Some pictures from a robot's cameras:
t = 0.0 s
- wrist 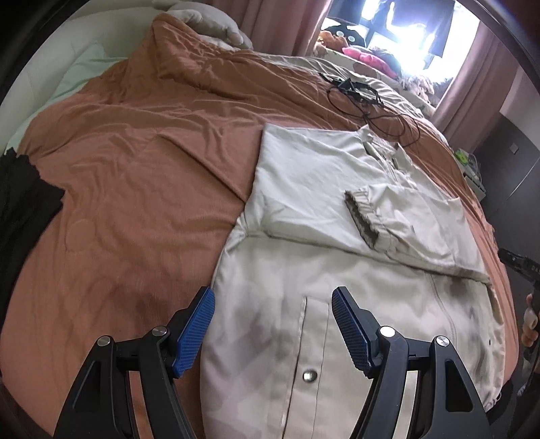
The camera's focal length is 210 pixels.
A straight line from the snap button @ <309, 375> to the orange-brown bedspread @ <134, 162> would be 15.0 inches long.
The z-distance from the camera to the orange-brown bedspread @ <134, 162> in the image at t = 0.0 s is 10.8 inches.
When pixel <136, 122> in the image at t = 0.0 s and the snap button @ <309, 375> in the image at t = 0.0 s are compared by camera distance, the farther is pixel <136, 122> in the image at t = 0.0 s.
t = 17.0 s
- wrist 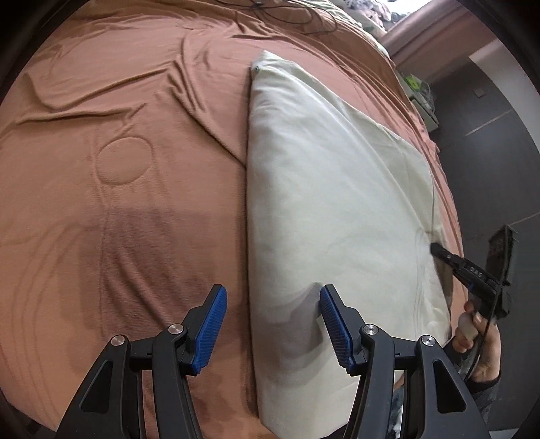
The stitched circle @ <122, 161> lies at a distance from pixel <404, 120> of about 26.2 inches.
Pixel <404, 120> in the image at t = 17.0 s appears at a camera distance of 17.7 inches.
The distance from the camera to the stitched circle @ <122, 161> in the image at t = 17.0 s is 5.3 inches.
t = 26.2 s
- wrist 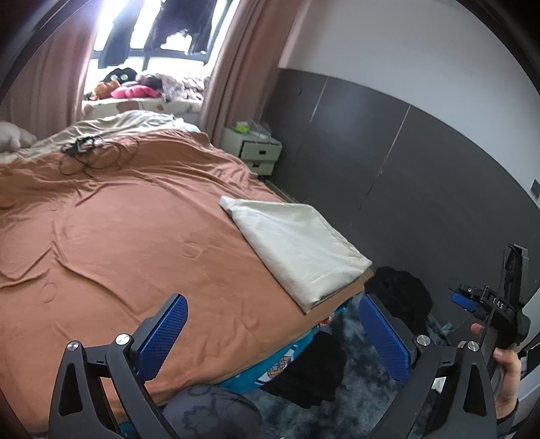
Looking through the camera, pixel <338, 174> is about 58.0 inches away.
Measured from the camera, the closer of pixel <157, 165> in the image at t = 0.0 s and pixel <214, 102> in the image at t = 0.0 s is pixel <157, 165> in the image at t = 0.0 s.
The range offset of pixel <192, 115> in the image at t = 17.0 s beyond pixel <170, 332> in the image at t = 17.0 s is 4.0 inches.
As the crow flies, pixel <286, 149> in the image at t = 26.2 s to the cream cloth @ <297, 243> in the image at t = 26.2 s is 57.8 inches.
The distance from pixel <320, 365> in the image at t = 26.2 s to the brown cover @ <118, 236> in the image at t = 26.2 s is 32.6 inches.
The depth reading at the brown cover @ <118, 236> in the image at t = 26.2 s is 17.0 inches.
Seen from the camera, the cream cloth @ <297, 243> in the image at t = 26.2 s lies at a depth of 22.6 inches.
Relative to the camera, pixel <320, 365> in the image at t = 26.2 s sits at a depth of 27.5 inches.
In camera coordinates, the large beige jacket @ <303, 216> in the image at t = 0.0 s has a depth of 10.4 inches.
